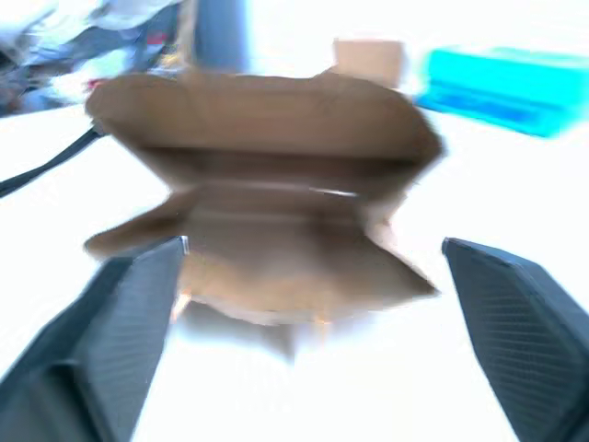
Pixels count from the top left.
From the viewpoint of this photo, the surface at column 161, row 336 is 85mm away.
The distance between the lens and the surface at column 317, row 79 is 163mm.
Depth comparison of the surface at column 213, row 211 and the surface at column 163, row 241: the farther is the surface at column 213, row 211.
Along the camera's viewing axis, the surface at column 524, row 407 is 67mm out.
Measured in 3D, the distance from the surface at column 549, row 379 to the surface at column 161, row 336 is 78mm.
